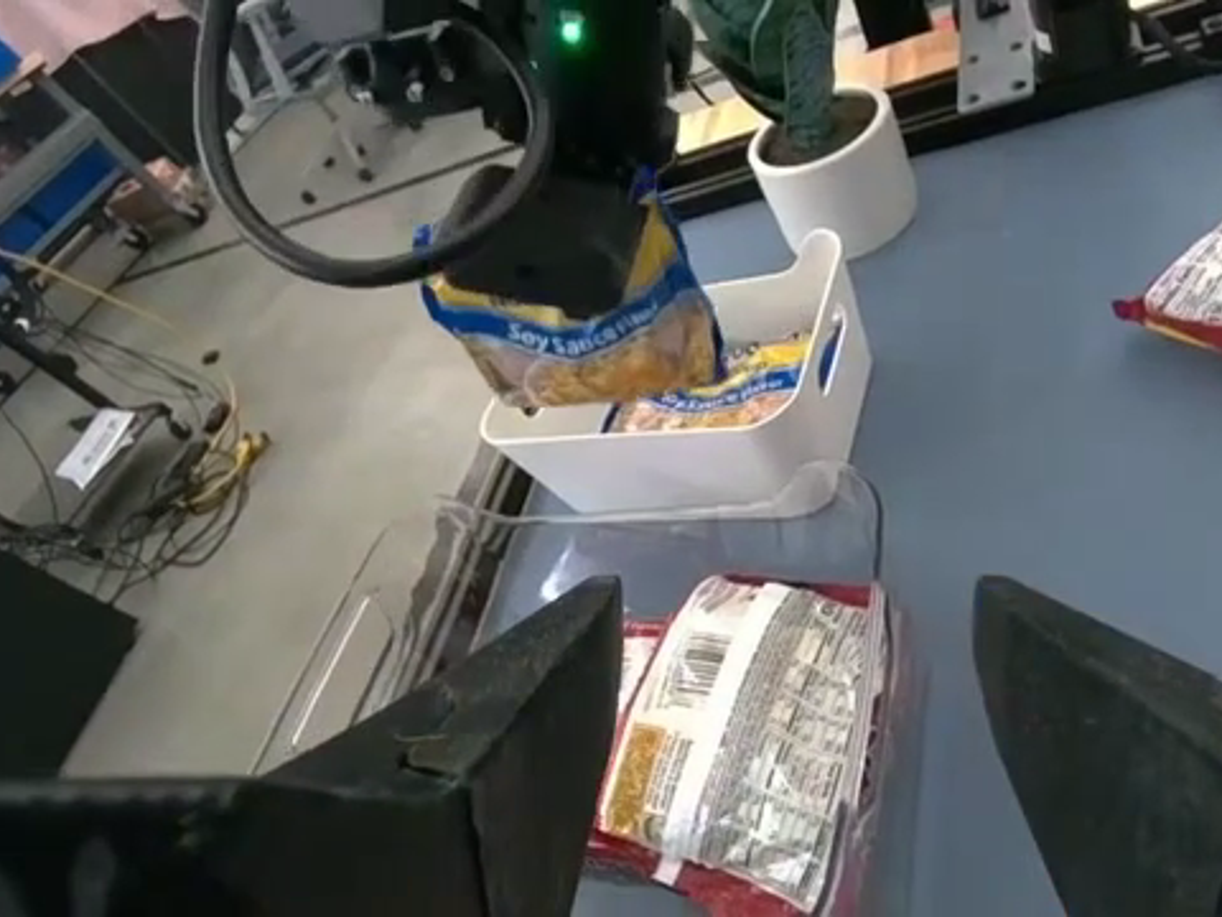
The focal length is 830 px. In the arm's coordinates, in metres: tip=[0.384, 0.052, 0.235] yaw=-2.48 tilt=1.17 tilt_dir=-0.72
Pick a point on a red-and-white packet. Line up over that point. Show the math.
Red-and-white packet: at (731, 727)
Spot straight below the gripper: below the picture
Gap right in the picture ≈ -0.083 m
Gap up in the picture ≈ 0.080 m
Picture right, in the arm's axes = (cos(yaw), sin(yaw)) = (cos(-2.48), sin(-2.48)) = (-0.789, -0.614)
Picture up, in the arm's axes = (-sin(yaw), cos(yaw)) = (0.614, -0.789)
Move = gap right · picture right + gap up · picture up = -0.083 · (-0.789, -0.614) + 0.080 · (0.614, -0.789) = (0.115, -0.012) m
Goal = tip + move = (0.384, 0.052) + (0.115, -0.012) = (0.499, 0.040) m
Length of the move = √(0.115² + (-0.012)²) = 0.116 m
Already lined up (within 0.02 m)? 0.116 ≥ 0.02, so no
